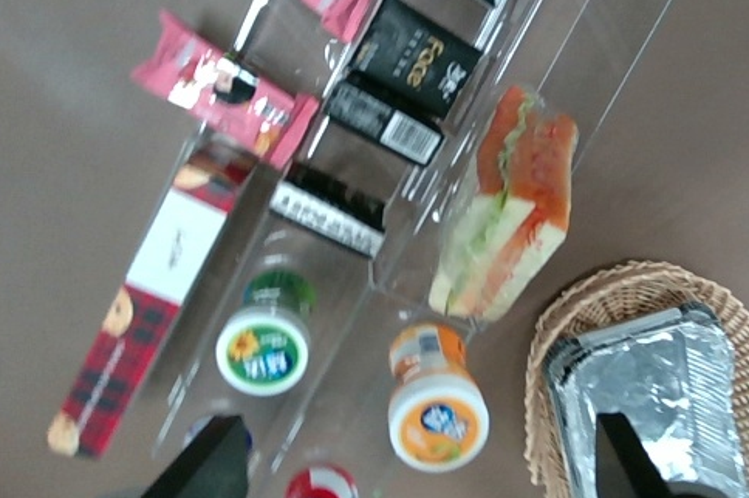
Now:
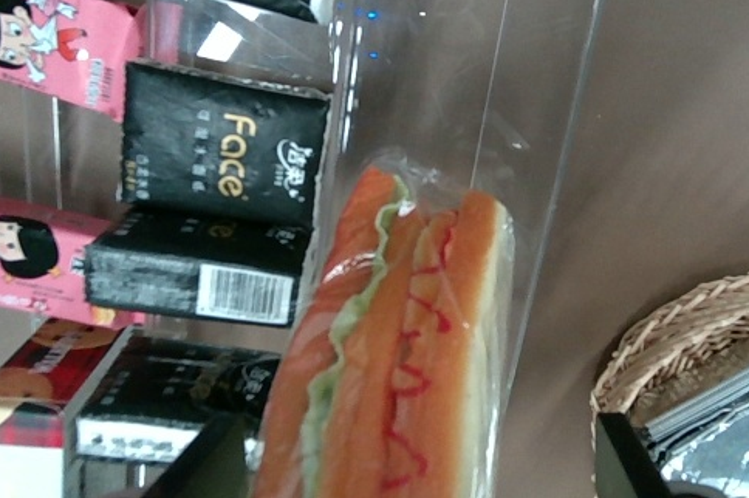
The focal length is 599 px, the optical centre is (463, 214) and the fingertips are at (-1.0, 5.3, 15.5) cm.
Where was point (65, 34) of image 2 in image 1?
out of view
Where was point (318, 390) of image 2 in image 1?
[501, 158]
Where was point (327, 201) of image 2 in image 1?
[463, 107]
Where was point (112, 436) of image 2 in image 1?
[294, 201]
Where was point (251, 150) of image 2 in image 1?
[435, 62]
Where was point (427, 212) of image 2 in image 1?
[542, 114]
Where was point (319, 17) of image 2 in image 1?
[496, 5]
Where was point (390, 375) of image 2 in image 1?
[531, 165]
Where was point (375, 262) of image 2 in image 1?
[518, 124]
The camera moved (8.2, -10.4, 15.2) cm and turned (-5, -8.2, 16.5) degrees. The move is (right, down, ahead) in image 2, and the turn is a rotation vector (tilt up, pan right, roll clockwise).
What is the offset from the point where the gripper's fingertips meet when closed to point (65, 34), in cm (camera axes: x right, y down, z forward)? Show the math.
Match in image 1: out of view, so can't triangulate
Depth by eye ≈ 24.9 cm
Right of the camera ≈ -16.8 cm
Down from the camera ≈ -7.6 cm
From the fingertips = (right, down, depth) − fingertips = (-16.8, -7.6, 24.9) − (-1.0, 5.3, 15.5) = (-15.8, -12.9, 9.4) cm
Between the fingers? no
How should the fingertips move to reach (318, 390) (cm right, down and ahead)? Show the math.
Match in image 1: (501, 158)
Lens distortion: small
Corrected for the turn = (501, 158) rotated by (5, 8.2, -16.5) degrees = (563, 83)
Shift in y = 83 − 390 = -307 px
Pixels from centre = 83 − 214 = -131 px
Depth = (focal length × move down − pixels from centre × move ahead) / shift = (599 × (-10.4) − (-131) × 15.2) / (-307) = (-6229.6 − (-1991.2)) / (-307) = -4238.4 / (-307) = 13.8 cm
Right of the camera = (x − centre x) × depth / focal length = (318 − 463) × 13.8 / 599 = -3.3 cm
Down from the camera = (y − centre y) × depth / focal length = (390 − 214) × 13.8 / 599 = 4.1 cm
From the fingertips = (right, down, depth) − fingertips = (-3.3, 4.1, 13.8) − (-1.0, 5.3, 15.5) = (-2.3, -1.2, -1.7) cm
Between the fingers? maybe
